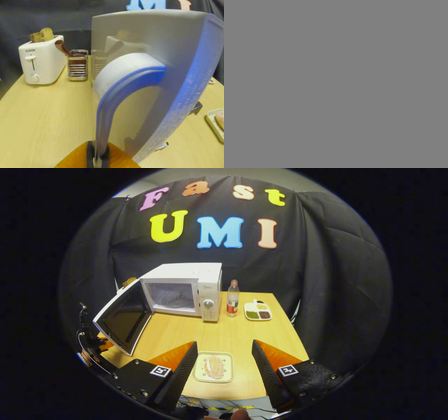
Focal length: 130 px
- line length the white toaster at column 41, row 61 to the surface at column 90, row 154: 34.9 centimeters
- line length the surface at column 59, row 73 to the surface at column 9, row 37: 51.1 centimeters
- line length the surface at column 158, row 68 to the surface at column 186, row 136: 27.9 centimeters
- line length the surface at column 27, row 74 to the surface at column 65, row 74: 16.9 centimeters
